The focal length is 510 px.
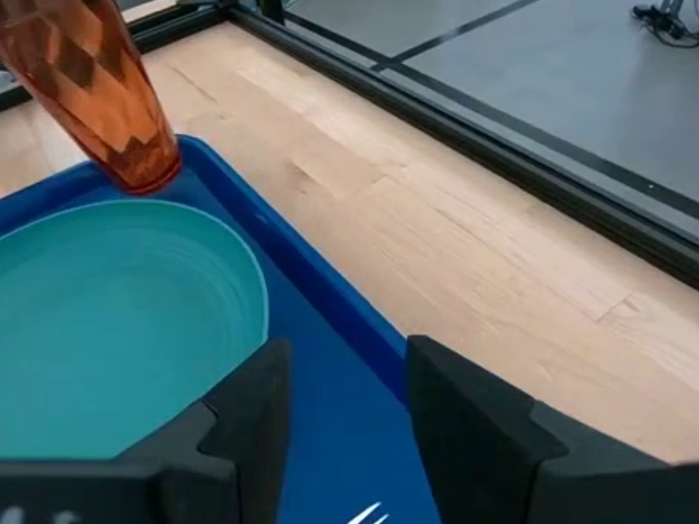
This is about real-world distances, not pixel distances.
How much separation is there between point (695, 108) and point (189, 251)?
2178 millimetres

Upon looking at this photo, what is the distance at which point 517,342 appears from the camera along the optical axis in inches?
12.20

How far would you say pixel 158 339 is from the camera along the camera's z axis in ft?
1.067

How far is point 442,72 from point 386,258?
2.133 m

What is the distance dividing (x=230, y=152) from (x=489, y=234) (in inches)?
9.83

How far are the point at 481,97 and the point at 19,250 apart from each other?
80.51 inches

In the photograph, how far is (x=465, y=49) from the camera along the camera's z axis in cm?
242.8

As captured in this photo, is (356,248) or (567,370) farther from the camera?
(356,248)

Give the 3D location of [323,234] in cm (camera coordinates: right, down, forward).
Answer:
(-2.1, -2.1, 38.5)

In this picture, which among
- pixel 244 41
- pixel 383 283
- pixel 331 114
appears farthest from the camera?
pixel 244 41

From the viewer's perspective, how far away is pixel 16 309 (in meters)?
0.342

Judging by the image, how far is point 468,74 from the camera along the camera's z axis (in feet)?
7.412

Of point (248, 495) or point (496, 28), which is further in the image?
point (496, 28)

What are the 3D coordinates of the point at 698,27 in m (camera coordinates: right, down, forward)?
(1.484, -1.006, 2.313)

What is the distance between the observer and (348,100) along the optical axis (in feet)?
1.689

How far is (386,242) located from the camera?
1.226 feet

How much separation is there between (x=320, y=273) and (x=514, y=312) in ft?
0.408

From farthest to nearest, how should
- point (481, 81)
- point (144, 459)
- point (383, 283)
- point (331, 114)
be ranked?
point (481, 81), point (331, 114), point (383, 283), point (144, 459)

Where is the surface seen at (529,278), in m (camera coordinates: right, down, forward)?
(0.117, 0.011, 0.342)

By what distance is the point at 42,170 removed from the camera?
477mm

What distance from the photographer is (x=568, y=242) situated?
14.26 inches

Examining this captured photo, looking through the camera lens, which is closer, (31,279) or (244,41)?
(31,279)

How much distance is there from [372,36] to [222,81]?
226.5cm
